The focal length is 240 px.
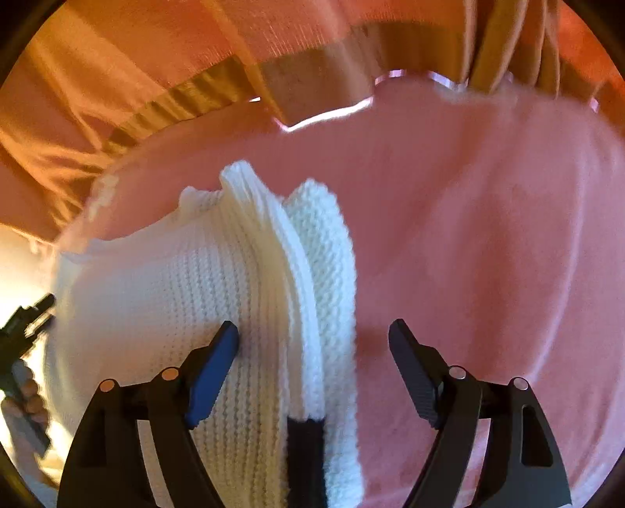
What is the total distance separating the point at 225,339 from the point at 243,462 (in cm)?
6.8

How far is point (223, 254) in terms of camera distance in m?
0.14

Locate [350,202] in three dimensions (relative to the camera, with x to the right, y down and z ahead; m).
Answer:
(0.026, -0.038, 0.153)

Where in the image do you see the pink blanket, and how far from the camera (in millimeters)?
(488, 242), 115 millimeters

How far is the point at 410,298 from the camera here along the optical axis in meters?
0.12

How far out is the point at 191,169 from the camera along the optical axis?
0.754 ft

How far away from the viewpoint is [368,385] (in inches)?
4.43

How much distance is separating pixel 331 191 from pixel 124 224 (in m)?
0.28

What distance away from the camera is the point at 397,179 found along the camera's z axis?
0.489 feet

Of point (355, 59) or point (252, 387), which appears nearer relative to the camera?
point (252, 387)

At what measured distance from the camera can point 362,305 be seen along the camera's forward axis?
128mm

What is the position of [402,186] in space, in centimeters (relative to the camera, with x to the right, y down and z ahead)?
(6.0, -4.9, 14.6)

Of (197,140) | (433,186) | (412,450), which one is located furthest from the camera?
(197,140)

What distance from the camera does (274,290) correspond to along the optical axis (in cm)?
12.0

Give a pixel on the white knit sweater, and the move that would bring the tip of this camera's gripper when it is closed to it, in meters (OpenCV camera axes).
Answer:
(164, 305), offset (-0.104, -0.005, 0.017)

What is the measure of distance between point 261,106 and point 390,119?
0.478 ft

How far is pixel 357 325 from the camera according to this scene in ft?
0.41

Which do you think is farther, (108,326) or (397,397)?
(108,326)

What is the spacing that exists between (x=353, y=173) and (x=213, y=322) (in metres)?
0.13

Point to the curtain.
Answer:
(156,59)
